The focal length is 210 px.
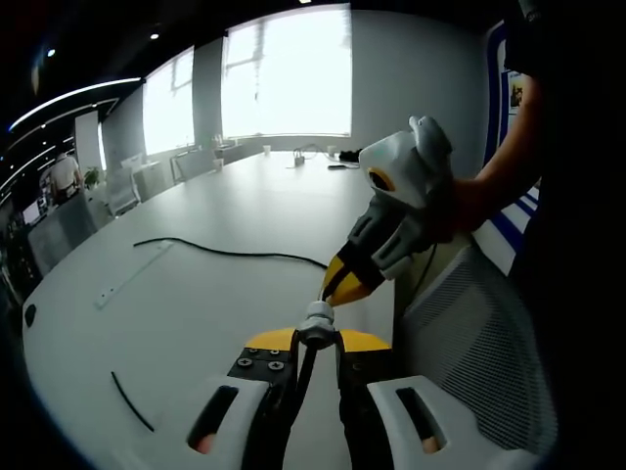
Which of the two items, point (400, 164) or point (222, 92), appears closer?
point (400, 164)

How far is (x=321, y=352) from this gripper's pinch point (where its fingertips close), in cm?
17.5

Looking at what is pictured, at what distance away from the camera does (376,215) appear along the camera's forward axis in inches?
8.81

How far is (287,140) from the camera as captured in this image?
2.375m

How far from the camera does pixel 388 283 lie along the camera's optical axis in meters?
0.379

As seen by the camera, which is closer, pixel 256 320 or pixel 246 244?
pixel 256 320

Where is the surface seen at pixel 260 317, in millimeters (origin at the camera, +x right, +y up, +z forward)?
(-90, -131, 311)

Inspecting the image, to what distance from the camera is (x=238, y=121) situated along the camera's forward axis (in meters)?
2.504

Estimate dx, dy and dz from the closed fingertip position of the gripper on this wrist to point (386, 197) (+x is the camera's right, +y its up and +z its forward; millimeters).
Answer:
(69, 100, 86)

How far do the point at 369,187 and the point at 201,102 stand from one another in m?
3.253

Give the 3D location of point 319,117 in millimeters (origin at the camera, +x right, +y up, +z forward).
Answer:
(38, 1436, 2203)

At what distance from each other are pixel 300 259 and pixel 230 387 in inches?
15.43

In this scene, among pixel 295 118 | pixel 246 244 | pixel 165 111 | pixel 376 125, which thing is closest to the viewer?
pixel 246 244

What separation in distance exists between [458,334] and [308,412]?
8.17 inches

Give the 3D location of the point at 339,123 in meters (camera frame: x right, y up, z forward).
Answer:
(0.279, 1.335, 2.171)

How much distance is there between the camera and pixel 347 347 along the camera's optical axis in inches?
3.48

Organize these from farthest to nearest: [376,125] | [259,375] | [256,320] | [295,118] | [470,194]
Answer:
[295,118] → [376,125] → [256,320] → [470,194] → [259,375]

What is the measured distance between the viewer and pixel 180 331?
0.265 m

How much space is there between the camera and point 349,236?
0.237 meters

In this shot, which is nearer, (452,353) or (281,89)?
(452,353)

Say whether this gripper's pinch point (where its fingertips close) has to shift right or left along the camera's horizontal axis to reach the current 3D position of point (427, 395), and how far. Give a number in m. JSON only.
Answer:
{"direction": "right", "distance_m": 0.034}

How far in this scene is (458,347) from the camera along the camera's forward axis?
18.3 cm

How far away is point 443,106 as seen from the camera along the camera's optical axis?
5.173 ft

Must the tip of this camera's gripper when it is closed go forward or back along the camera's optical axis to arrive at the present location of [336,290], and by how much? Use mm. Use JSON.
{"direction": "forward", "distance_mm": 95}

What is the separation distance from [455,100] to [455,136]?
431 mm

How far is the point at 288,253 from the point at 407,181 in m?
0.356

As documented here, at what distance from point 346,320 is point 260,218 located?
423mm
